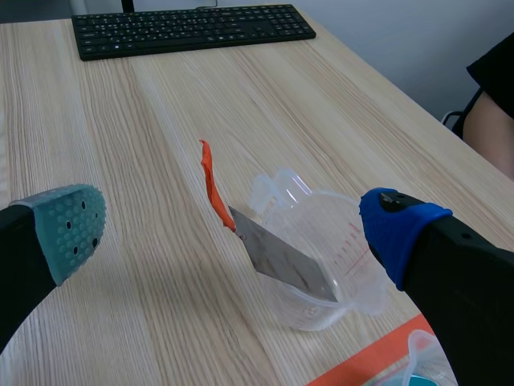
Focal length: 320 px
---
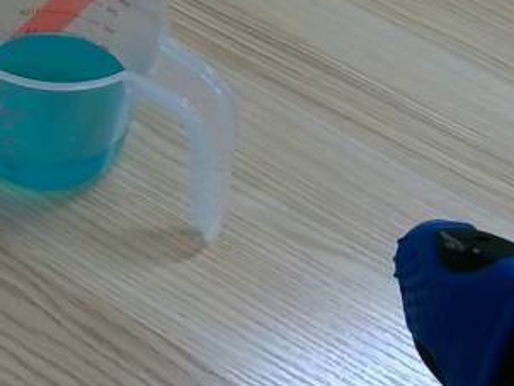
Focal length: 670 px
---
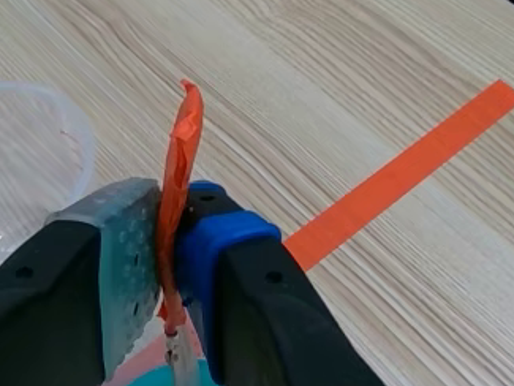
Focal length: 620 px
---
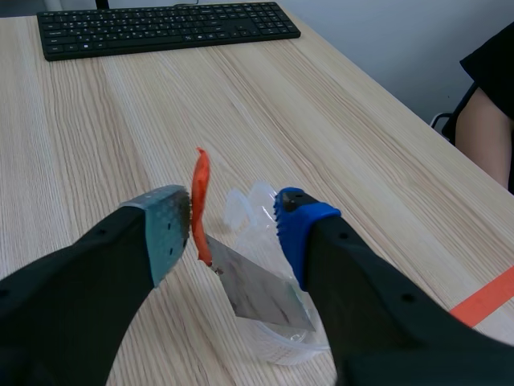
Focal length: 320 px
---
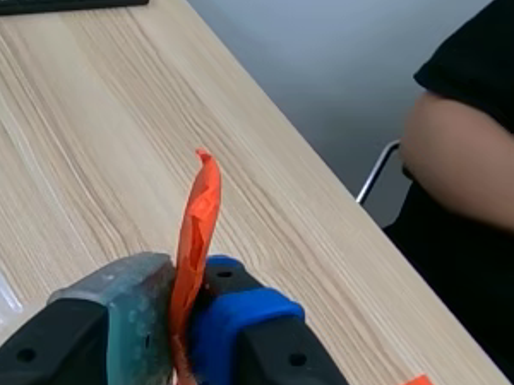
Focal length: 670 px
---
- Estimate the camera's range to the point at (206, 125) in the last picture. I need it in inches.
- 25.1 in
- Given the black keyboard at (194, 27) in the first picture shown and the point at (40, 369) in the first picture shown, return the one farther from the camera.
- the black keyboard at (194, 27) in the first picture shown
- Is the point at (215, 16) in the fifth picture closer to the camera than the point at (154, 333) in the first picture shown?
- nope
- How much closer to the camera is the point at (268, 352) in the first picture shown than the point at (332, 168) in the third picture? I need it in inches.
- 3.8 in
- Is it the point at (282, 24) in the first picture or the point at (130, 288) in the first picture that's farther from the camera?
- the point at (282, 24) in the first picture
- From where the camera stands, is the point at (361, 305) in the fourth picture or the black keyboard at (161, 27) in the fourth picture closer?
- the point at (361, 305) in the fourth picture
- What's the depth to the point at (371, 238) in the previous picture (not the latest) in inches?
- 12.7 in
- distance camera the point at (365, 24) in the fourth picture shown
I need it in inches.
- 26.7 in
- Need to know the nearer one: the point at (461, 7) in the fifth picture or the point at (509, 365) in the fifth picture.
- the point at (509, 365) in the fifth picture
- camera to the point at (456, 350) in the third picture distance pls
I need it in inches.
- 11.5 in
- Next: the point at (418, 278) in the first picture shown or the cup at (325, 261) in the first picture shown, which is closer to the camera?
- the point at (418, 278) in the first picture shown
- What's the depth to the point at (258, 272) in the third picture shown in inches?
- 3.7 in
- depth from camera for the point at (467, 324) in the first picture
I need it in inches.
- 2.8 in
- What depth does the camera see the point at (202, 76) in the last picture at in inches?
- 27.2 in
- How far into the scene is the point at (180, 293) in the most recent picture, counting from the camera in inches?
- 4.6 in
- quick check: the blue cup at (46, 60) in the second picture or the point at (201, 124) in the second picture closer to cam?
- the point at (201, 124) in the second picture
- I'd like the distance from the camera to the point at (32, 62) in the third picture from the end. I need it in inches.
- 15.5 in
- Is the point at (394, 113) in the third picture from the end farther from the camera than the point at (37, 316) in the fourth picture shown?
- yep
